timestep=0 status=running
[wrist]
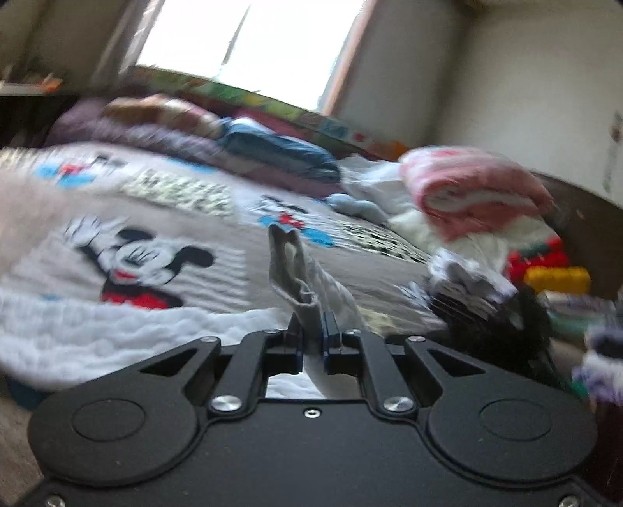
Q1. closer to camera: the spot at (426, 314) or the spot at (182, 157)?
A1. The spot at (426, 314)

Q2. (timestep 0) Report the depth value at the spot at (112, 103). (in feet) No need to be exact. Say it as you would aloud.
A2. Three feet

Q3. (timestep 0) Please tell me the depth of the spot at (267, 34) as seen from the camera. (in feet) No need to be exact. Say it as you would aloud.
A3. Four feet

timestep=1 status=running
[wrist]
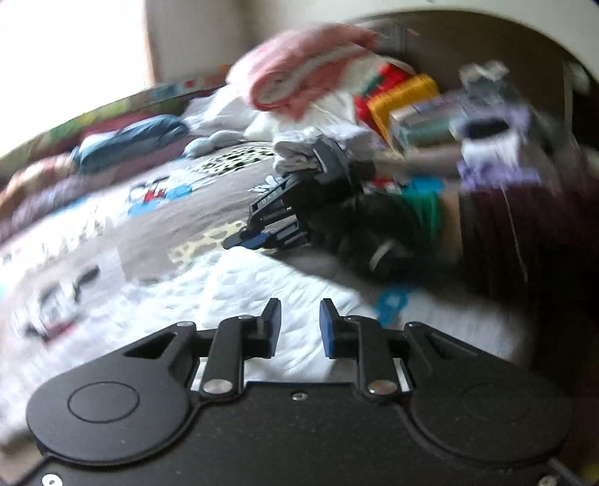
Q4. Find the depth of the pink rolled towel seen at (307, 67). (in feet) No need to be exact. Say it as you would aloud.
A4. Three feet

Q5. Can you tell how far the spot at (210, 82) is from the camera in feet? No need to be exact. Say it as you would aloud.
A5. Five feet

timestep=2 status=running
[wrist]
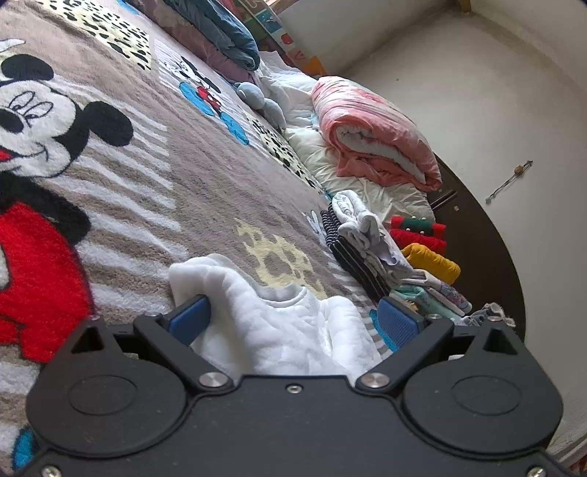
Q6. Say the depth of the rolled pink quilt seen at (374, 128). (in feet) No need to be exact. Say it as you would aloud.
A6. Three feet

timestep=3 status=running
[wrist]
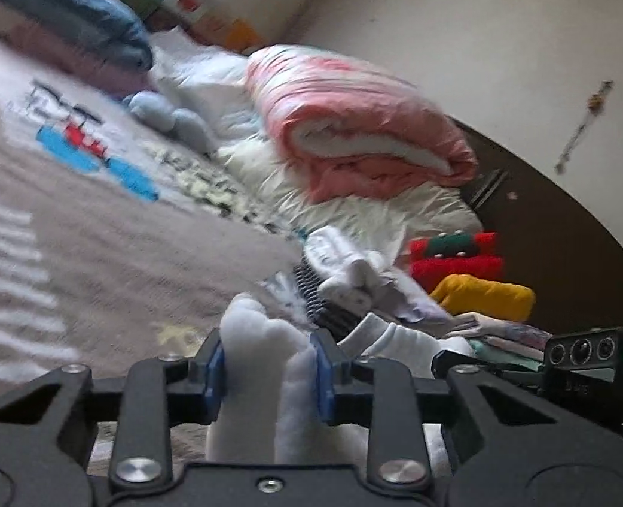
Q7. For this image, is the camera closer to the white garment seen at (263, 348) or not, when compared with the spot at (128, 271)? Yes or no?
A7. Yes

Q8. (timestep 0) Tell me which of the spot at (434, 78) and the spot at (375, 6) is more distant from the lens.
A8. The spot at (434, 78)

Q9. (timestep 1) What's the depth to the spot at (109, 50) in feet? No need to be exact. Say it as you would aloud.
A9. Four feet

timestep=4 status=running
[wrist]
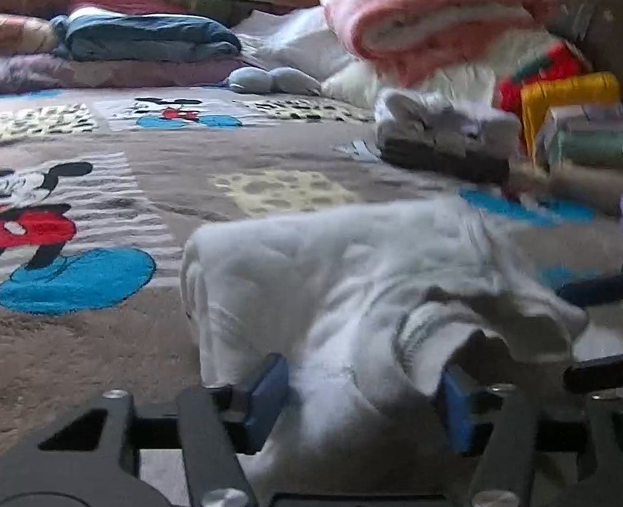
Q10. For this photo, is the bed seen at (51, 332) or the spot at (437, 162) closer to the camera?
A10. The bed seen at (51, 332)

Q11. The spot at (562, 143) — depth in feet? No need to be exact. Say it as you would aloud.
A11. Two feet

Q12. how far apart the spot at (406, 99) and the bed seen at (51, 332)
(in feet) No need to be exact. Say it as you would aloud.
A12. Two feet

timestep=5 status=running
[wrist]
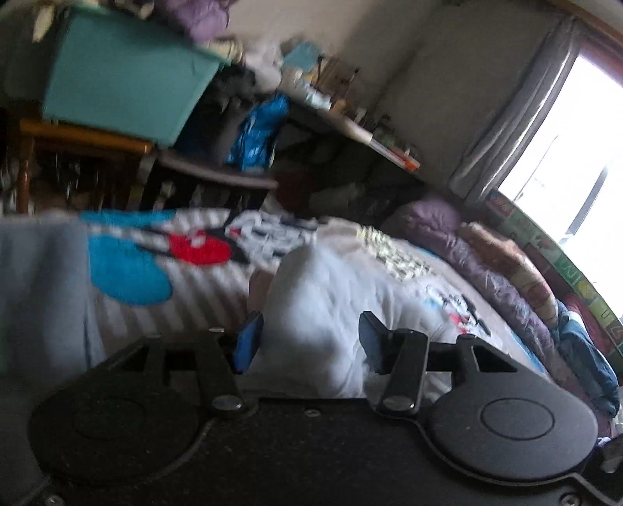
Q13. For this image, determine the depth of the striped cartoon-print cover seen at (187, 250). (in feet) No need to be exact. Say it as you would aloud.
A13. One foot

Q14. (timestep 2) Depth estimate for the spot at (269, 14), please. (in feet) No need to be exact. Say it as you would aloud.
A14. Four feet

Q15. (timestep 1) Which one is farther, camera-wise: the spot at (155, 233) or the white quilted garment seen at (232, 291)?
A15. The spot at (155, 233)

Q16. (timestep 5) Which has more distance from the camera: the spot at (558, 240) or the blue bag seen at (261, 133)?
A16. The spot at (558, 240)

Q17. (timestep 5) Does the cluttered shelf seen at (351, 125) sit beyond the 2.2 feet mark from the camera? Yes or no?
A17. Yes

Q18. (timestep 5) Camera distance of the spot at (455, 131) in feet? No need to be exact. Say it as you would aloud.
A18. Four feet

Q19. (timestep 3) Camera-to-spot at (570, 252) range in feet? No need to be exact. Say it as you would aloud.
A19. Four feet

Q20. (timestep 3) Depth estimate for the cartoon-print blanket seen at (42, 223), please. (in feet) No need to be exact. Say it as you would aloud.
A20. One foot

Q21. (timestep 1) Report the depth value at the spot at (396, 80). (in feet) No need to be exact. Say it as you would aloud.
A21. Two feet

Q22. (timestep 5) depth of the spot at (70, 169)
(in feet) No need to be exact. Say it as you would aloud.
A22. Two feet

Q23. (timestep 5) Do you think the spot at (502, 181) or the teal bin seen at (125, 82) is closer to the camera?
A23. The teal bin seen at (125, 82)

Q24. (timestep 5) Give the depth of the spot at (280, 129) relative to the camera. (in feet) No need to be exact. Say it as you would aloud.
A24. Three feet

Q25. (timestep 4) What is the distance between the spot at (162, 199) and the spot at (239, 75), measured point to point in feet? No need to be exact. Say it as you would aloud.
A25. Three feet

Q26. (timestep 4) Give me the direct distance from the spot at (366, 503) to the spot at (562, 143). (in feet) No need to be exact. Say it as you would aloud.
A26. Two feet

